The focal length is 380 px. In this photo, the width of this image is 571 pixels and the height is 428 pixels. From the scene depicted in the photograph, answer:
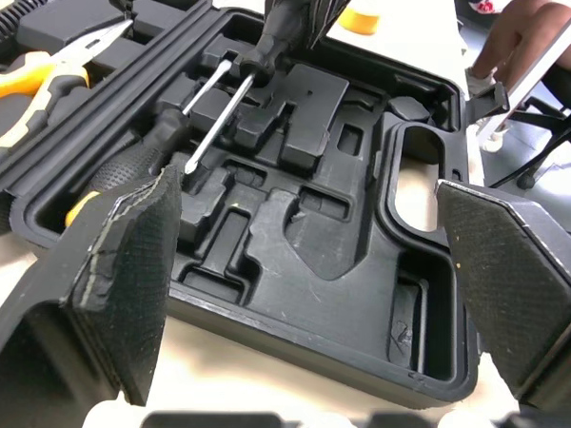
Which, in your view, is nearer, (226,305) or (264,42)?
(226,305)

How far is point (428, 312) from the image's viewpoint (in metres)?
0.170

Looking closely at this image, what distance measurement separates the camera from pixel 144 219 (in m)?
0.070

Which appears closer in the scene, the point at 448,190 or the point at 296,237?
the point at 448,190

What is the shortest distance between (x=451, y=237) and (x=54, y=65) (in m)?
0.215

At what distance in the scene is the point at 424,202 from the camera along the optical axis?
221 millimetres

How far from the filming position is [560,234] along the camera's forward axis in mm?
66

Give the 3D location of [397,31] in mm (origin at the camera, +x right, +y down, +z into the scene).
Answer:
(123, -201, 408)

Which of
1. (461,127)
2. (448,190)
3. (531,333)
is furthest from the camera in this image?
(461,127)

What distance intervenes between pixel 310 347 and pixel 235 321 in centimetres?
2.8

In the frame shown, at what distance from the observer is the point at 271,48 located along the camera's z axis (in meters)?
0.210

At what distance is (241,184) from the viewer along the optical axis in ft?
0.641

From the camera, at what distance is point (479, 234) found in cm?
8.2

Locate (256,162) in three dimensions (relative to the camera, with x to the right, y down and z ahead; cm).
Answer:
(-1.6, -2.9, 20.9)

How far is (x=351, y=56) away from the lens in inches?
10.88

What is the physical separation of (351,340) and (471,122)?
17.6 centimetres

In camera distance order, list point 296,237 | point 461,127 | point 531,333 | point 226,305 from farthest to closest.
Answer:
point 461,127
point 296,237
point 226,305
point 531,333

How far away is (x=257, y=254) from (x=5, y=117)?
5.51 inches

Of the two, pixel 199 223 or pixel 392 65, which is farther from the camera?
pixel 392 65

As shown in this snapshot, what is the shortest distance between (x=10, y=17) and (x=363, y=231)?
0.792ft

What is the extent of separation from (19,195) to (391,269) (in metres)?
0.158

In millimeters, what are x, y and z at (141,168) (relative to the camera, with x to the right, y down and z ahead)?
(-67, -21, 174)

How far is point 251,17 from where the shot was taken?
27.4cm
